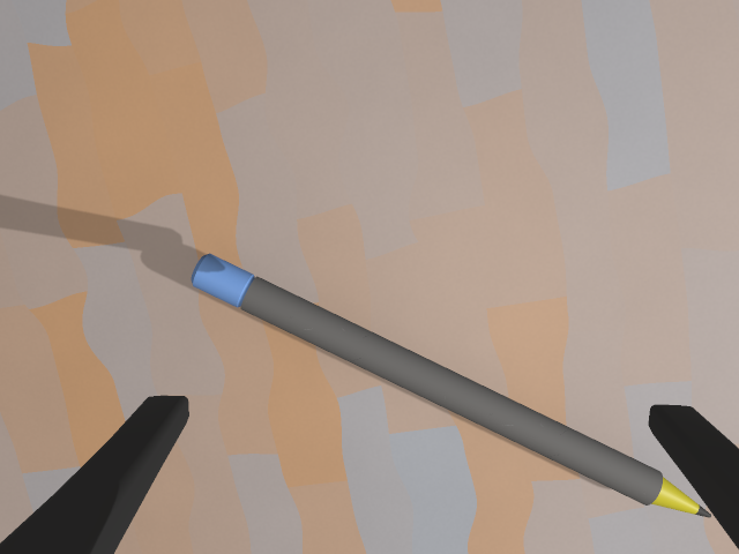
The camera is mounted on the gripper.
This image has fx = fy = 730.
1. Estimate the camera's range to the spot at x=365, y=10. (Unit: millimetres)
about 160 mm
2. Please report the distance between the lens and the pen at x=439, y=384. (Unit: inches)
about 6.5 in
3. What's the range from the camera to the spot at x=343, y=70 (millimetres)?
about 163 mm
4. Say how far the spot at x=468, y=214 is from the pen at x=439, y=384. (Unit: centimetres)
about 4.0 cm
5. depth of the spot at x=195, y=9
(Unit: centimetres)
about 16.4 cm
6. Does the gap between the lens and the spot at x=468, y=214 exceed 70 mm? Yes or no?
yes
